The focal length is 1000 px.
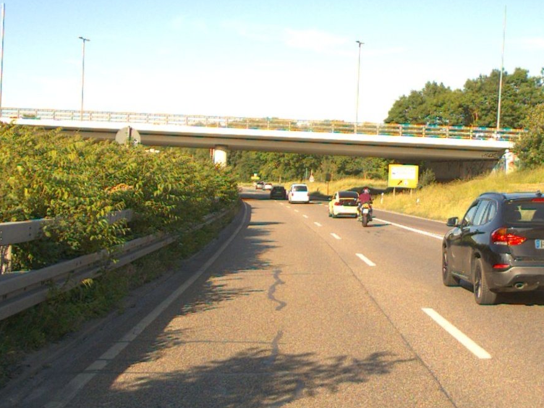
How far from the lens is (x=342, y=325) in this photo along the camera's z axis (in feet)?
37.9

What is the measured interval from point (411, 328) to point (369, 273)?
746 centimetres

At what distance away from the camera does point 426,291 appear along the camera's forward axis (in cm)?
1551

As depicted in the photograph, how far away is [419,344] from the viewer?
10.2m

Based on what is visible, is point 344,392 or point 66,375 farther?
point 66,375

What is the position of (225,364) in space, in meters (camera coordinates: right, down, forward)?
(-0.41, 1.37, 9.00)

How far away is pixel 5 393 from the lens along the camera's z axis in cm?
741

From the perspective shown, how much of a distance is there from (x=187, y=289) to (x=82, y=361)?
6.62 meters

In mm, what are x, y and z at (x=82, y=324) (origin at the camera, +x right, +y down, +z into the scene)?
(-1999, 1214, 10693)

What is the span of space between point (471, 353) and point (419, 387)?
192cm

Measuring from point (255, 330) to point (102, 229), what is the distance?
2198 mm

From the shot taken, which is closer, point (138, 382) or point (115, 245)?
point (138, 382)

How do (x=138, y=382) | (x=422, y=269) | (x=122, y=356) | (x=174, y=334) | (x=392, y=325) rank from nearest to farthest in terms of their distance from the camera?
(x=138, y=382), (x=122, y=356), (x=174, y=334), (x=392, y=325), (x=422, y=269)

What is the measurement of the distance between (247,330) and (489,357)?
299 centimetres

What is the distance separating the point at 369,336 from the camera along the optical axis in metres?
10.6

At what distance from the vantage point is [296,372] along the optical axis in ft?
28.1

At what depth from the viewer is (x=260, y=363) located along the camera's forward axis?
893 centimetres

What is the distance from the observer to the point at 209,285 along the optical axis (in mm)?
16341

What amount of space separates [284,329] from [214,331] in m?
0.78

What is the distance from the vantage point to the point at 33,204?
442 inches

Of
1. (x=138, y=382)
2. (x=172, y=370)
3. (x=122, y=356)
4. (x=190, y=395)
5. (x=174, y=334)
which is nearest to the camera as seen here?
(x=190, y=395)

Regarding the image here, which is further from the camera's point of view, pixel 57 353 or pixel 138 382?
pixel 57 353

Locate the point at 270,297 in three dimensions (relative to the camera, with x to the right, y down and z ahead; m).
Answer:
(-0.02, 1.31, 14.77)
